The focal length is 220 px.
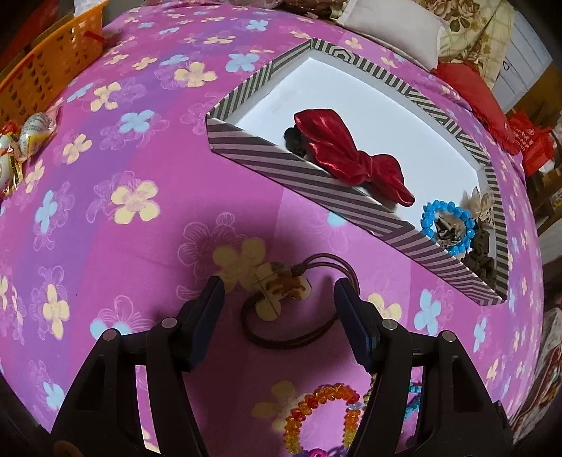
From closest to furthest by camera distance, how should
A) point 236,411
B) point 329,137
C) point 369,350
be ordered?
point 369,350 < point 236,411 < point 329,137

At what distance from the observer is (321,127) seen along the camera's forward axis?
0.441ft

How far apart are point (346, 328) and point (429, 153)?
243 mm

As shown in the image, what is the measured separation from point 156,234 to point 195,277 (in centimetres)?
4.0

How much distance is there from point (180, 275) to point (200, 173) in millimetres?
73

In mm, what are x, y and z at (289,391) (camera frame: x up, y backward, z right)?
(-101, -109, 7)

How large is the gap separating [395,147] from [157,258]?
0.790 ft

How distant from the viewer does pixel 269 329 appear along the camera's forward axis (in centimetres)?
12.1

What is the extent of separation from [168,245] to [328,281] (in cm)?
10.7

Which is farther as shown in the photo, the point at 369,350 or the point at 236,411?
the point at 236,411

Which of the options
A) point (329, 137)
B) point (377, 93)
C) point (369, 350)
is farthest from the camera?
point (377, 93)

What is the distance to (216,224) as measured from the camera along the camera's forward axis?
137 mm

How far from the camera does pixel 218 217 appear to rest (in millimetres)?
139

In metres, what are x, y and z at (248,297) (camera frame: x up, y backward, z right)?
(-0.040, -0.125, -0.018)

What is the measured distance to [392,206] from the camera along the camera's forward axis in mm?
167

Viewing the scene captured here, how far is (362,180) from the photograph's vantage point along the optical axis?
4.66 inches

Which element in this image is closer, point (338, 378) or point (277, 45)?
point (338, 378)

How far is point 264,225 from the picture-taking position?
0.142m

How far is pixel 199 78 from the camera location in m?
0.183

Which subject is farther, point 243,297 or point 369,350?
point 243,297

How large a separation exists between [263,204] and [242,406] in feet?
0.447

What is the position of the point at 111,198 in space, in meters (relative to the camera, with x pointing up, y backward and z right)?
(0.024, -0.128, -0.127)

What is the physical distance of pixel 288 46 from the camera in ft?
0.809
